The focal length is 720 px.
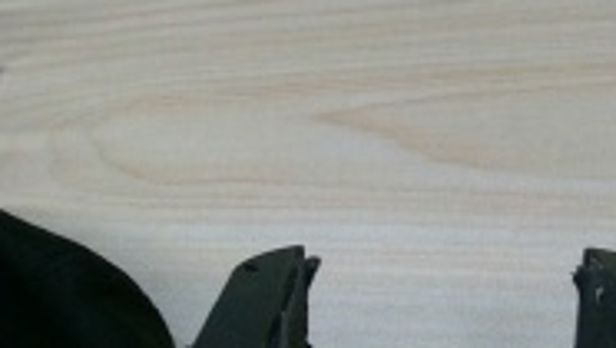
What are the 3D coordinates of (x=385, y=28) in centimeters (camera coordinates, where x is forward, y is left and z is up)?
(22.1, -2.4, 4.3)

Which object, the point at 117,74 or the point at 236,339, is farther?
the point at 117,74

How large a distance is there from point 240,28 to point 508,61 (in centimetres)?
8.6

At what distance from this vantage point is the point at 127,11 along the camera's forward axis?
0.257 metres

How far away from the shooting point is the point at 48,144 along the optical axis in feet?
0.746

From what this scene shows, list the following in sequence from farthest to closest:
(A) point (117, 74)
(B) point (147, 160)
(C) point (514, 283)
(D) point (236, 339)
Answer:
(A) point (117, 74)
(B) point (147, 160)
(C) point (514, 283)
(D) point (236, 339)

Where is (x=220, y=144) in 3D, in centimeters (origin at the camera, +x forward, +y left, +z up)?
(20.9, 2.4, 0.8)

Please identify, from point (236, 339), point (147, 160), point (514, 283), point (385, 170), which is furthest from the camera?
point (147, 160)

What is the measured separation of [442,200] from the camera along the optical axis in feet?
0.581

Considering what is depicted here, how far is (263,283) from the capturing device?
0.090 m

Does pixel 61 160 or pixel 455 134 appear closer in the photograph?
pixel 455 134

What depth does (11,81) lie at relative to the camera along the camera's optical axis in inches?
9.84

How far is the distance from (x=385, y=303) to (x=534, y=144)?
0.187 ft

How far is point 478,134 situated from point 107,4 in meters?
0.144

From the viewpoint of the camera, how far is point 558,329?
149 millimetres

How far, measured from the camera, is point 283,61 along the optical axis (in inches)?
8.77

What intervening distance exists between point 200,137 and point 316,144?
3.5 cm

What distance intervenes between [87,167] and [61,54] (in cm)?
5.5

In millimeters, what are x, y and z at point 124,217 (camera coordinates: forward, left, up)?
(201, 49, -12)

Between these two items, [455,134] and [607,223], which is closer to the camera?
[607,223]

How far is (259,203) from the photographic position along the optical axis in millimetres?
192

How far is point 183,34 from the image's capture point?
24.2 cm

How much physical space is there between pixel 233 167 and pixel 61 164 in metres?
0.055
